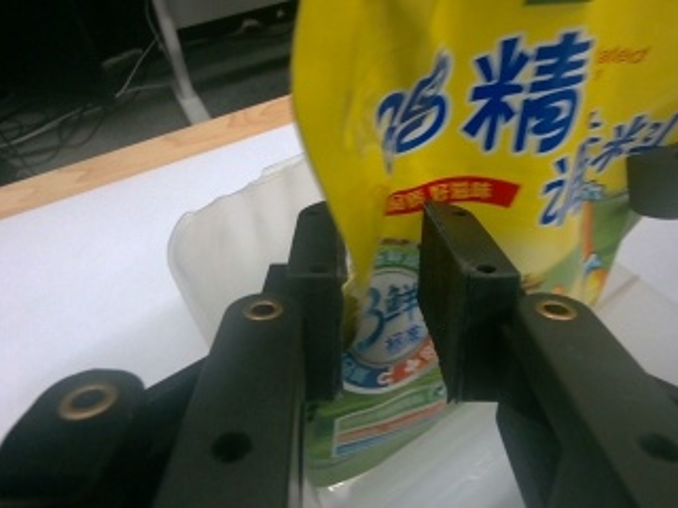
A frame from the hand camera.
point (47, 142) range from camera = 149.2 cm
lens-to-point (234, 58) distance = 184.0 cm
point (64, 384) z-depth = 6.4 cm
point (407, 64) depth from viewpoint = 7.6 cm
